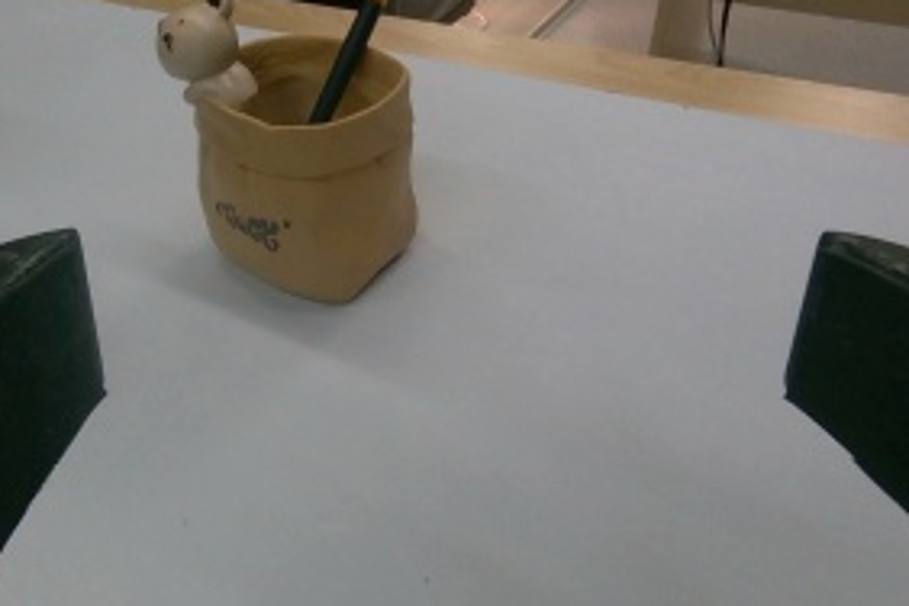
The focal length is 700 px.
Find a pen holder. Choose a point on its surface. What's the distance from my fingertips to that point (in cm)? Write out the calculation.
Where the fingertips would meet: at (459, 317), depth ≈ 11.2 cm
Pen holder: at (304, 185), depth ≈ 23.1 cm
Forward = object depth - fingertip depth = 23.1 - 11.2 = 11.9 cm
Right of the fingertips ≈ -4.1 cm
Down from the fingertips ≈ -3.7 cm
Total distance = √(forward² + right² + down²) = √(11.9² + (-4.1)² + (-3.7)²) = 13.1 cm
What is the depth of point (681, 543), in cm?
18.7
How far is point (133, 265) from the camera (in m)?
0.293
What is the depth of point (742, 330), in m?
0.245
